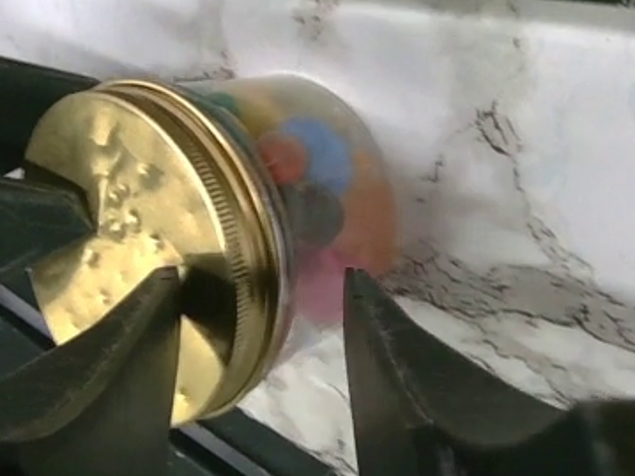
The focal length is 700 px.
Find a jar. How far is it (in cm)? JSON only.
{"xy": [248, 183], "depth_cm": 14.8}
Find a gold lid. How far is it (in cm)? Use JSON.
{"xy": [174, 193], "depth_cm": 14.8}
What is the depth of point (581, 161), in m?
0.160
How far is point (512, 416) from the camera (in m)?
0.072
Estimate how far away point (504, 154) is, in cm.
17.0
